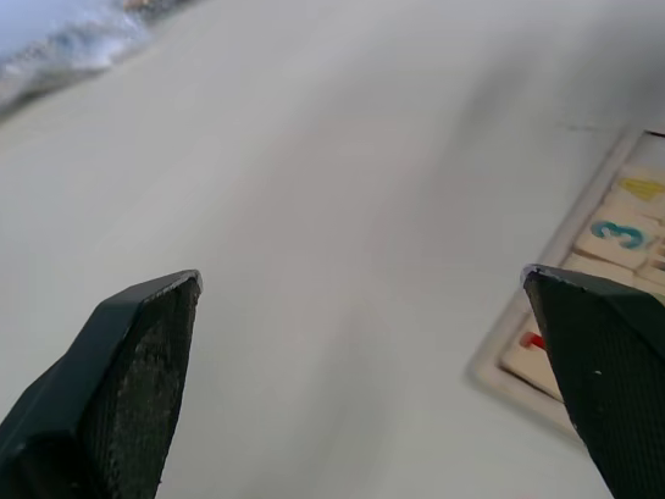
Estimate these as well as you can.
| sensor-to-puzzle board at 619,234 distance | 22.6 centimetres |
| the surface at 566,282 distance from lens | 8.9 centimetres |
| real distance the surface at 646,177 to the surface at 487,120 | 9.8 centimetres |
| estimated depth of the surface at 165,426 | 7.9 centimetres |
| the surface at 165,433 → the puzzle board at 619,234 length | 22.2 centimetres |
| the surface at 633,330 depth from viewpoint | 7.1 centimetres |
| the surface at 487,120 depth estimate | 30.8 centimetres |
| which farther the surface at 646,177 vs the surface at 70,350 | the surface at 646,177 |
